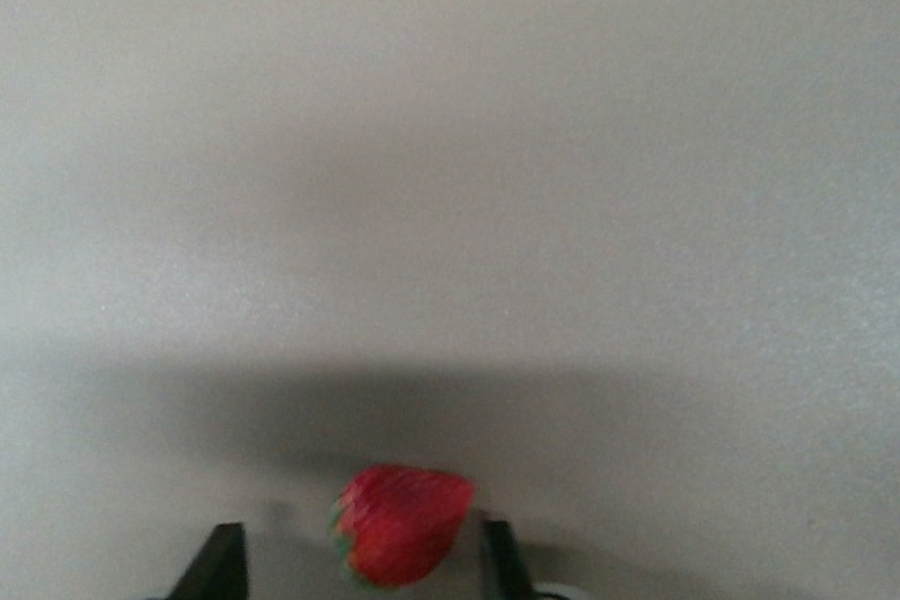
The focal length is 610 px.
What gripper opening do I need for the red strawberry (cm)? Number only.
3.2
